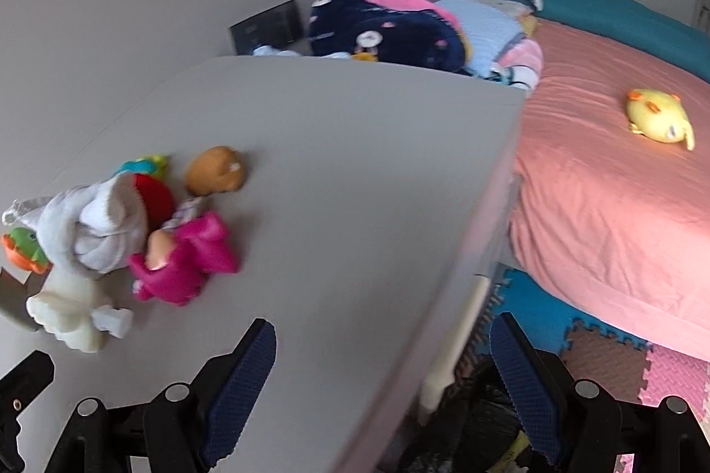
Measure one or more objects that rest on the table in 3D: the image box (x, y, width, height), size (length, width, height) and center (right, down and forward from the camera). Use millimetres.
pink plush doll: [130, 212, 109, 94], [64, 27, 37], [-95, 19, 176] mm

